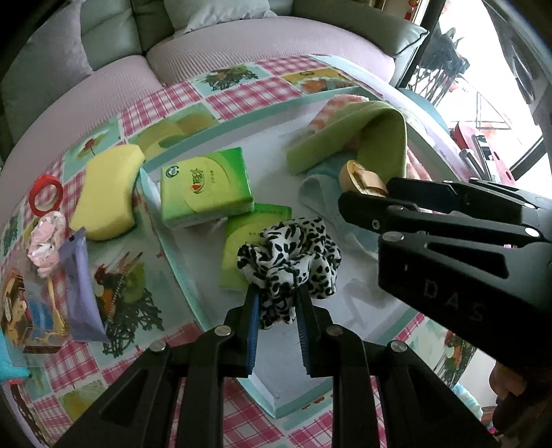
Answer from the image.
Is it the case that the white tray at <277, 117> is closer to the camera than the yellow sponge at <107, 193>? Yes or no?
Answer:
No.
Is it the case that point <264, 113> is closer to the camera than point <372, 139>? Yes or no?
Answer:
No.
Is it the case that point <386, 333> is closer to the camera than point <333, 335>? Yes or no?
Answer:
No.
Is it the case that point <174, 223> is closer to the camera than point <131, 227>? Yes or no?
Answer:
Yes.
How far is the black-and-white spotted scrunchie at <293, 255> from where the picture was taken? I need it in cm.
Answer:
12.5
